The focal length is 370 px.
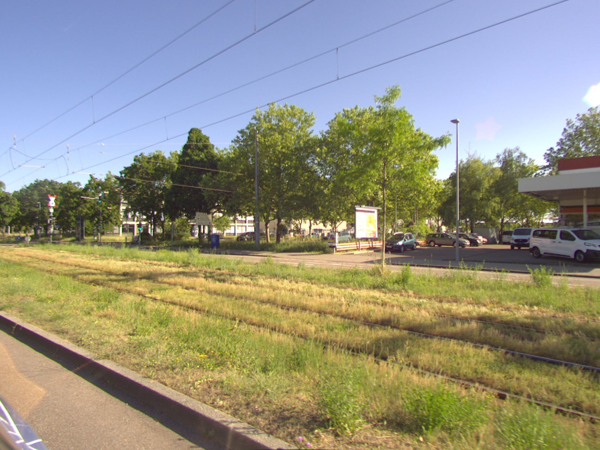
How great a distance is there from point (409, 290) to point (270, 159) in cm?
3454

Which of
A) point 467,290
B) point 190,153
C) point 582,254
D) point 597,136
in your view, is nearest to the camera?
point 467,290

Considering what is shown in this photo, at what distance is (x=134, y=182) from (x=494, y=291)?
50.4 metres

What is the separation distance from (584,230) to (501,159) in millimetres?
35594

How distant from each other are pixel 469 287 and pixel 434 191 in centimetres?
2971

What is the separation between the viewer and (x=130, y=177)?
5102 centimetres

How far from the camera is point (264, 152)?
3845 cm

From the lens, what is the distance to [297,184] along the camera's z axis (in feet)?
119

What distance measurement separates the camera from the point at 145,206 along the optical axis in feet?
199

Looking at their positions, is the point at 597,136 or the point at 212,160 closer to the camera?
the point at 212,160

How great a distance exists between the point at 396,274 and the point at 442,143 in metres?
4.36

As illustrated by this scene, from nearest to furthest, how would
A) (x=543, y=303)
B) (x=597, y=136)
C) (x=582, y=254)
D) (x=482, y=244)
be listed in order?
(x=543, y=303)
(x=582, y=254)
(x=482, y=244)
(x=597, y=136)

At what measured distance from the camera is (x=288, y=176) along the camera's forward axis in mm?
37051

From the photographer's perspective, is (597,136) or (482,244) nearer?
(482,244)

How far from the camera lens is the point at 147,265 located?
66.8 feet

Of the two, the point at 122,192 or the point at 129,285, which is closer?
the point at 129,285

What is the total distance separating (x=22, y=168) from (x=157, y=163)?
30772 mm

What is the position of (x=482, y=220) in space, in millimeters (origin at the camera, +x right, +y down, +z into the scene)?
(24373, -607, 50043)

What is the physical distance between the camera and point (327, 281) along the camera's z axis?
1236 centimetres

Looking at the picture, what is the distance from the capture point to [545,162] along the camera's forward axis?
5677 centimetres

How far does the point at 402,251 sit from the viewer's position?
105 ft

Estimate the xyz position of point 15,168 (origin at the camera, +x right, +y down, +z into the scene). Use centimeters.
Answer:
(-1799, -350, 2366)

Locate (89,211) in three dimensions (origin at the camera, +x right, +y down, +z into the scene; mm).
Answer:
(-38307, -2448, 68067)
